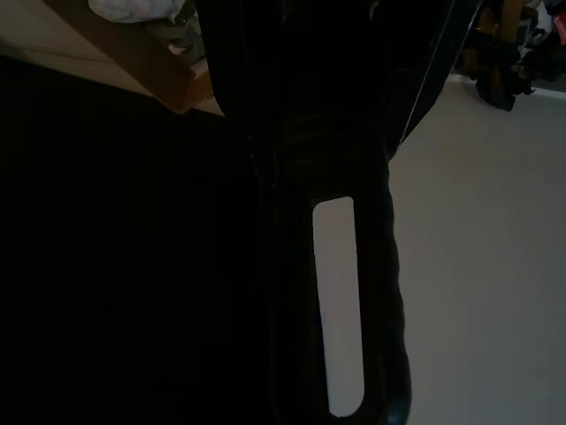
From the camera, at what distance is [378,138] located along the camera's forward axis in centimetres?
6.6

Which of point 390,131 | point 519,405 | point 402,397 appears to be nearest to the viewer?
point 402,397

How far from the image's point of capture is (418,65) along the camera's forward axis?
0.064 m

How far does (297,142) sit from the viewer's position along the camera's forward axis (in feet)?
0.219

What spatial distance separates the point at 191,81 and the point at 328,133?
0.710 metres

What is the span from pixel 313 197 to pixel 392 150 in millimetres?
24

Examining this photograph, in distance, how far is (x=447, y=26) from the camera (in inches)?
2.35

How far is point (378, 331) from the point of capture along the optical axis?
5.7 centimetres

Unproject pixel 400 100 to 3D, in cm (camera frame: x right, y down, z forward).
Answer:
(2.3, -2.4, 6.9)

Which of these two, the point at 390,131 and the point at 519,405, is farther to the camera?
the point at 519,405

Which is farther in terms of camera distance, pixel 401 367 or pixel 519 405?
pixel 519 405

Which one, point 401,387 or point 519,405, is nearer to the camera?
point 401,387

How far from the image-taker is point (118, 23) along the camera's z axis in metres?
0.566

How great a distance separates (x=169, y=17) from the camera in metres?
0.607

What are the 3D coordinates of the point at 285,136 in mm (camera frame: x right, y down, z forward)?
(0, -16, 68)

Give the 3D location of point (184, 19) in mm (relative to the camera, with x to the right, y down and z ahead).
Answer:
(-179, -357, 620)

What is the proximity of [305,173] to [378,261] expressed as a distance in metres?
0.021

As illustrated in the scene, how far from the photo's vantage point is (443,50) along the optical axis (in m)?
0.063

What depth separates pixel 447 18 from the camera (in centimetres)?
6.0

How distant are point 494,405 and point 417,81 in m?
0.414

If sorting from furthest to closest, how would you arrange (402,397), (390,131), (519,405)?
(519,405), (390,131), (402,397)

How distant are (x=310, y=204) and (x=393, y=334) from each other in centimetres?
2.7
